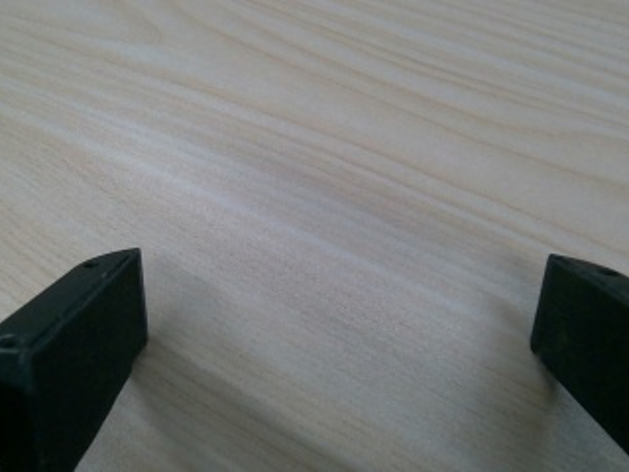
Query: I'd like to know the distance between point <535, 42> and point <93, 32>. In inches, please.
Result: Around 6.2 inches, point to point.
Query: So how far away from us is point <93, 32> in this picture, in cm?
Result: Depth: 14.8 centimetres.
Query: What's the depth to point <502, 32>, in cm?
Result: 15.4 centimetres, roughly.
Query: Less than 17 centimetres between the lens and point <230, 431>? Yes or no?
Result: yes
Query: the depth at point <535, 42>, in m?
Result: I'd estimate 0.153 metres.
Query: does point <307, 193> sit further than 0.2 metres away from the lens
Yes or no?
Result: no
